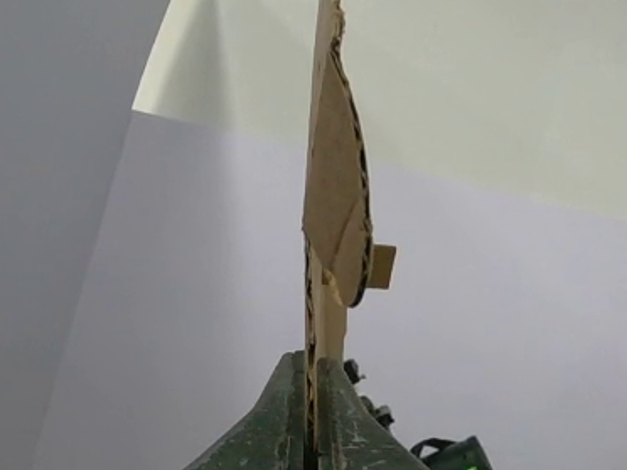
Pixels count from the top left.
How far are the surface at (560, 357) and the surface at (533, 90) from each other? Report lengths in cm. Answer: about 40.7 cm
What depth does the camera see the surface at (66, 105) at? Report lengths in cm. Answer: about 87.0 cm
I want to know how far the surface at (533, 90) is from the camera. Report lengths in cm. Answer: about 101.8 cm
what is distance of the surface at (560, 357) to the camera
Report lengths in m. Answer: about 0.901 m
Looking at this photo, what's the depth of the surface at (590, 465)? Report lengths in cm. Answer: about 85.9 cm
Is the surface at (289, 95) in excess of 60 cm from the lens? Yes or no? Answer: yes
